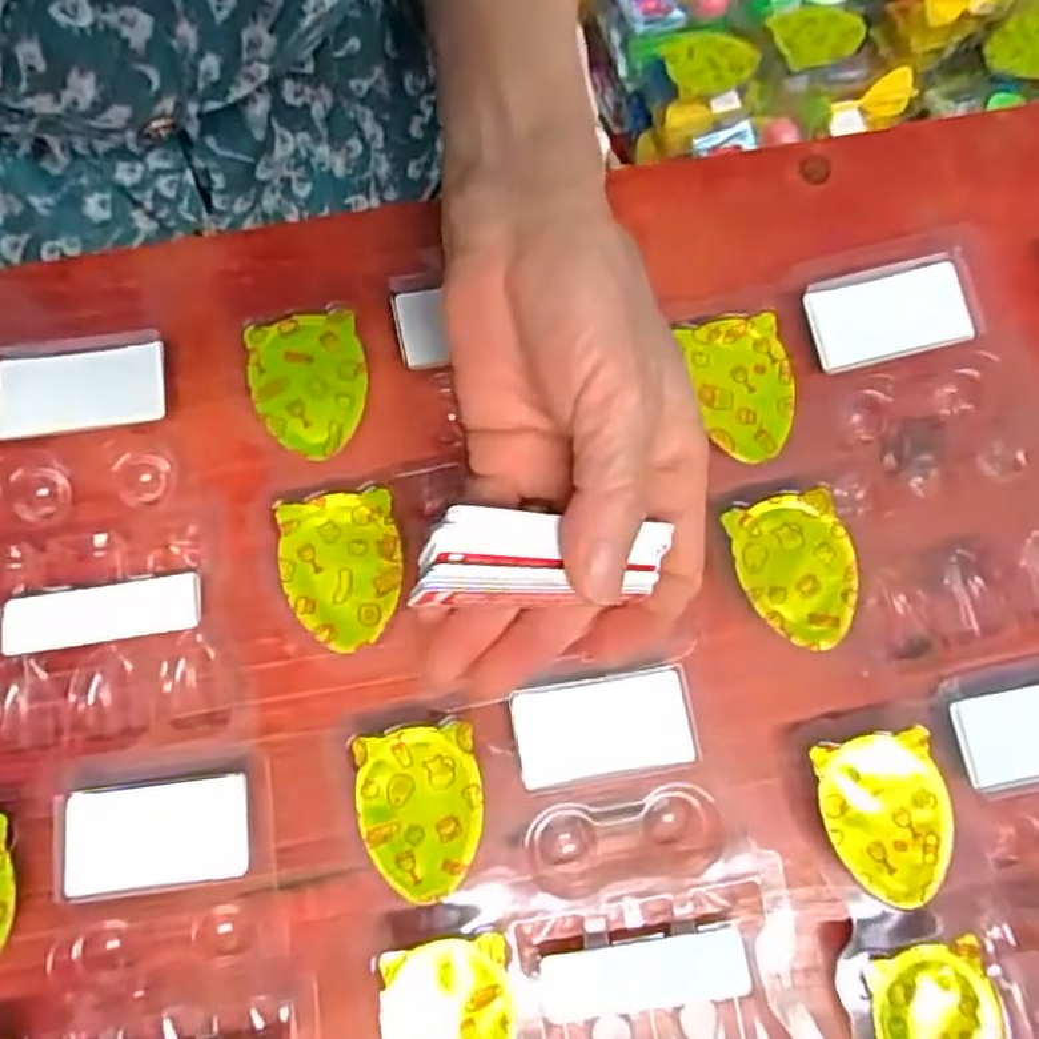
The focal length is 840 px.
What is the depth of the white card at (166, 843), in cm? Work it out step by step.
Edges: (62, 847), (249, 825)
Real span: about 5.9 cm
Span in pixels = sqrt((249 - 62)^2 + (847 - 825)^2) = 188 px
Depth = focal length * real span / span in pixels = 840 * 5.9 / 188 = 26.4 cm
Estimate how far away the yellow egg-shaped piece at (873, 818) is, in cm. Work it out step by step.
Edges: (872, 732), (910, 910)
Real span: about 5.9 cm
Span in pixels = sqrt((910 - 872)^2 + (910 - 732)^2) = 182 px
Depth = focal length * real span / span in pixels = 840 * 5.9 / 182 = 27.2 cm
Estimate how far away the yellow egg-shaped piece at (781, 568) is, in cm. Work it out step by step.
Edges: (777, 492), (823, 651)
Real span: about 5.5 cm
Span in pixels = sqrt((823 - 777)^2 + (651 - 492)^2) = 166 px
Depth = focal length * real span / span in pixels = 840 * 5.5 / 166 = 27.8 cm
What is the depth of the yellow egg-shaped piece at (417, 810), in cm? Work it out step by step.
Edges: (419, 723), (419, 904)
Real span: about 5.7 cm
Span in pixels = 904 - 723 = 181 px
Depth = focal length * real span / span in pixels = 840 * 5.7 / 181 = 26.5 cm
